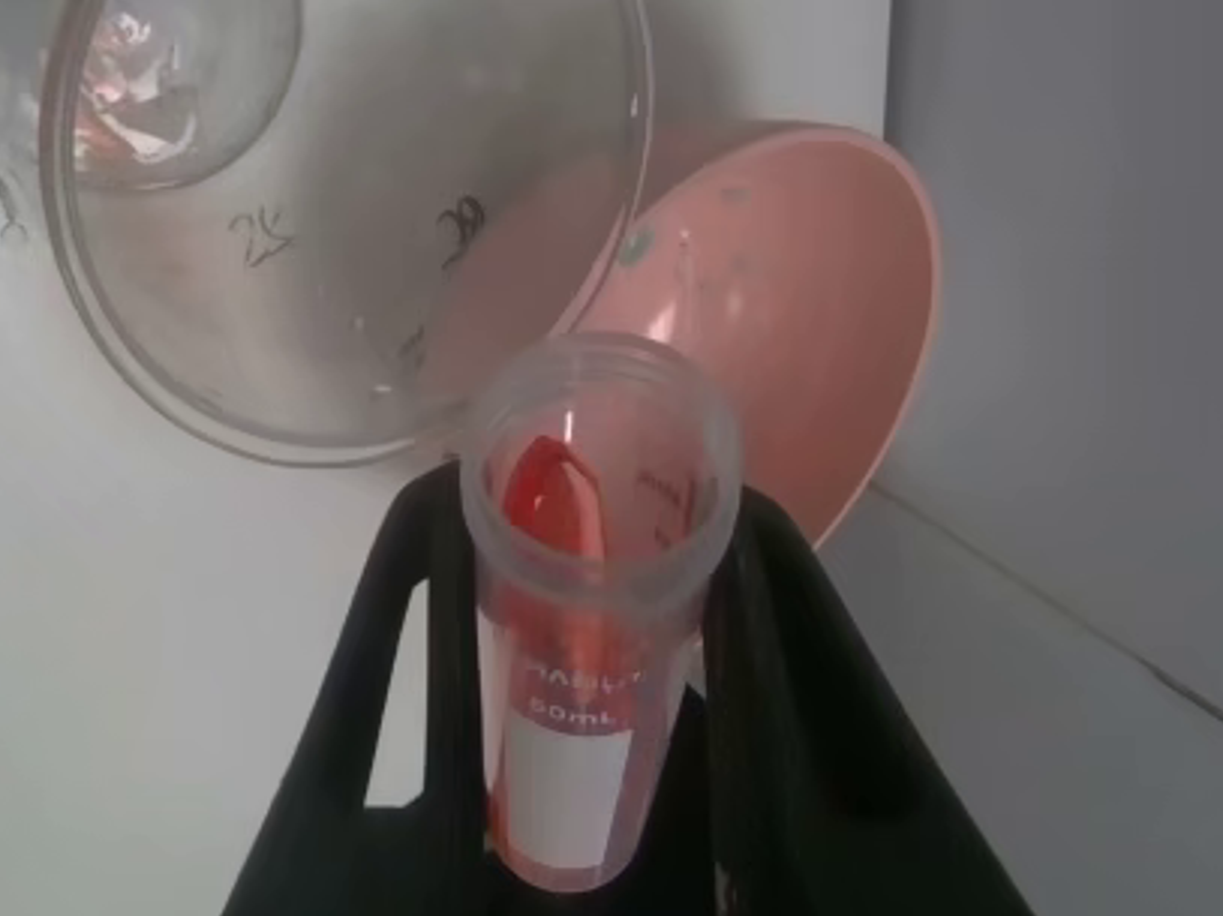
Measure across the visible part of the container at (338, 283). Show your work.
True span: about 11.5 cm
Edges: (52, 231), (617, 231)
Span in pixels = 617 - 52 = 565 px
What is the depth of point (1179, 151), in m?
0.253
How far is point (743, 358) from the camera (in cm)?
30.3
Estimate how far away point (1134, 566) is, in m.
0.347
